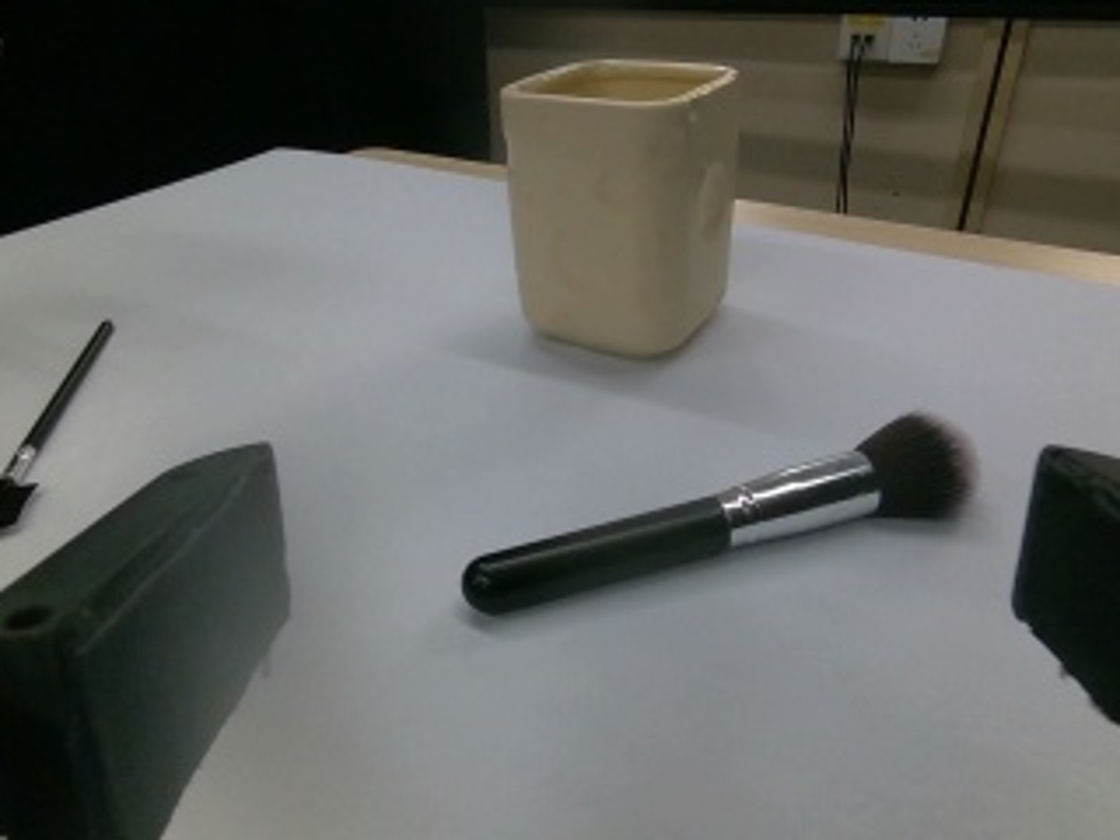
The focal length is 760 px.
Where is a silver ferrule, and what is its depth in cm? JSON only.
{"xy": [820, 495], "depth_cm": 23.3}
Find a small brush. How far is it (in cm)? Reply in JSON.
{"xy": [904, 481], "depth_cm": 23.5}
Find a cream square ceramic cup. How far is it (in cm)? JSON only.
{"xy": [621, 127], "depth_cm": 27.5}
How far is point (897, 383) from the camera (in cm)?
30.7
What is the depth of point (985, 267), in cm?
39.7
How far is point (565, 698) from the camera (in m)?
0.195
